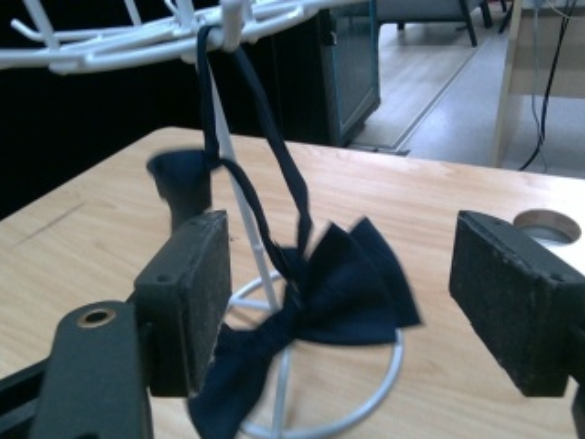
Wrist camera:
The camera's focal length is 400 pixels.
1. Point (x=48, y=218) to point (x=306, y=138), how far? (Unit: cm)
116.2 cm
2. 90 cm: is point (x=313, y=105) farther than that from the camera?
yes
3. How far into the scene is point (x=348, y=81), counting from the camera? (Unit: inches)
65.1 in
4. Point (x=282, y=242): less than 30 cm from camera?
no
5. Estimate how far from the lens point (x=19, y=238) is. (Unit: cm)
43.9 cm
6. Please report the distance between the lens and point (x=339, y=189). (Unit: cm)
41.2 cm
